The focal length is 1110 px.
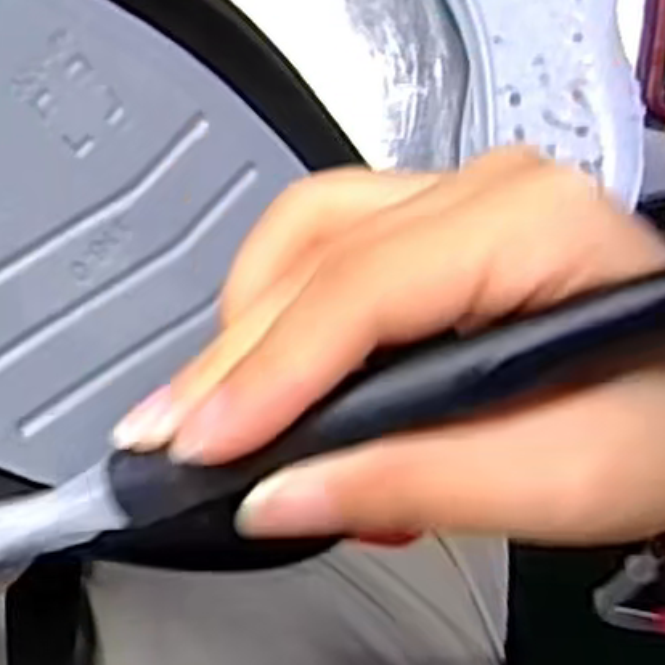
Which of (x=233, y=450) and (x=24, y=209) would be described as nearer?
(x=233, y=450)

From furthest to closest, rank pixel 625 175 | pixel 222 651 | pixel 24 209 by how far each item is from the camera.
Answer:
pixel 625 175 > pixel 222 651 > pixel 24 209

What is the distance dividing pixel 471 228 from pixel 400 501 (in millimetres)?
49

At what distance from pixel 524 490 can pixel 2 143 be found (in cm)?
12.5

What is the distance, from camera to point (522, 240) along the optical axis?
0.184 metres

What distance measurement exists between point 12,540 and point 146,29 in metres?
0.112

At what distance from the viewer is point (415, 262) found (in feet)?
0.601

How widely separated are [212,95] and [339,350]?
0.305 feet

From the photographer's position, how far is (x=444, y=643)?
1.544 feet

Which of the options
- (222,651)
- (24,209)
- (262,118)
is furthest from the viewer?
(222,651)

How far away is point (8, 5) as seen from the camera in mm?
217

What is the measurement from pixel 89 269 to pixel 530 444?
0.357ft

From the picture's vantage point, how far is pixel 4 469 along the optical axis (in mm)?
245

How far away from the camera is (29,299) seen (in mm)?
242

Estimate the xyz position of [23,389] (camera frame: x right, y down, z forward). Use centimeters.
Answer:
(-7.0, 1.3, 24.6)

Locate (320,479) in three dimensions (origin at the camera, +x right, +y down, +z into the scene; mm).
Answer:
(-2, 25, 194)

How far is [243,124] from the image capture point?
258 mm

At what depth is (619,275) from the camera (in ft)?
0.614

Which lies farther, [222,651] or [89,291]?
[222,651]

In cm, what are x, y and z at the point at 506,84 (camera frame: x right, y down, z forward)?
(7.8, -11.3, 51.5)

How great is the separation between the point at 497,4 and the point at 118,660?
13.02 inches

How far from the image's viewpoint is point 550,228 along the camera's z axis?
0.186m

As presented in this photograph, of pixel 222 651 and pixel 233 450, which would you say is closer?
pixel 233 450
